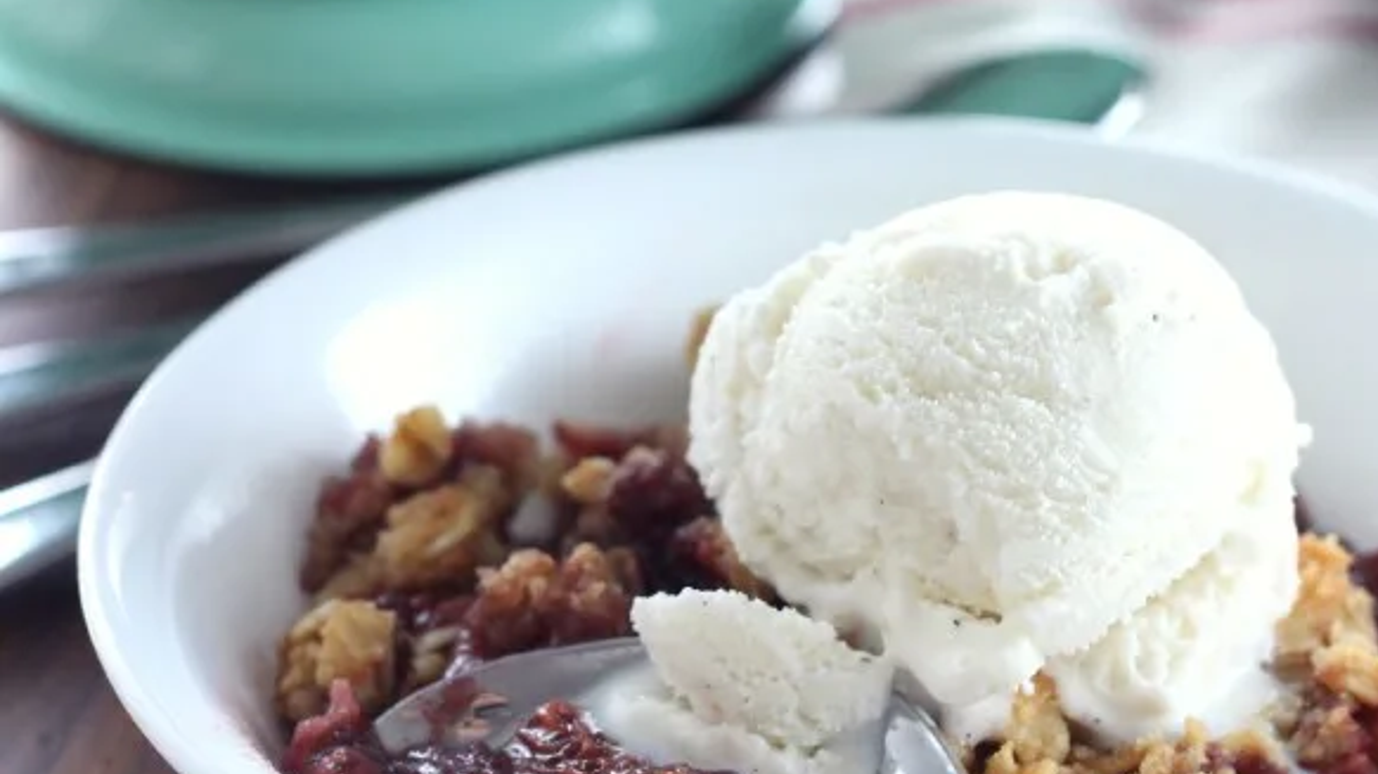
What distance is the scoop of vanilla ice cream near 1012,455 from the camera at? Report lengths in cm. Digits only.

41.4

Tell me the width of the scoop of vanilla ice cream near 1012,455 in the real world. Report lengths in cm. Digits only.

6.0

